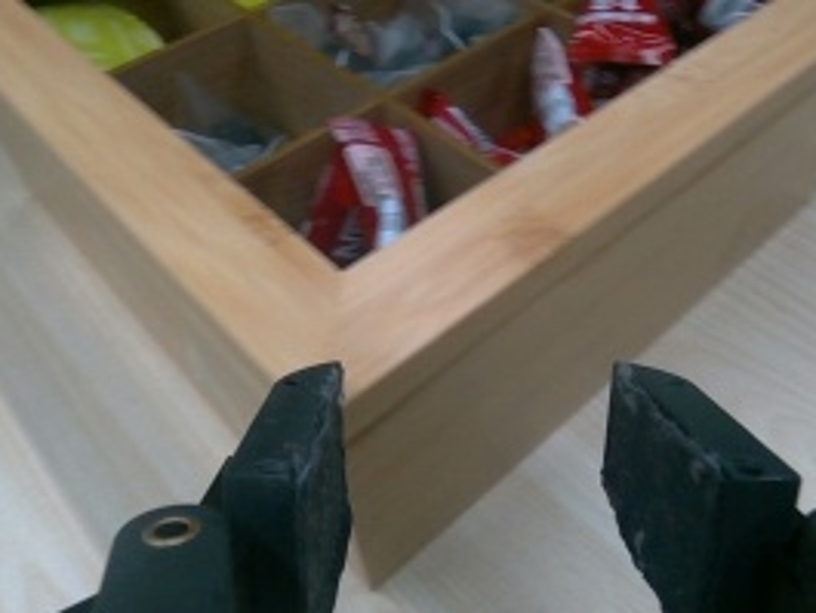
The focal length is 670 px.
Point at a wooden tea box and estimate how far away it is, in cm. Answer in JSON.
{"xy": [571, 247], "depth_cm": 13.5}
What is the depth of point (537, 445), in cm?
20.1
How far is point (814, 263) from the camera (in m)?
0.24
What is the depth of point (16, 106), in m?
0.17
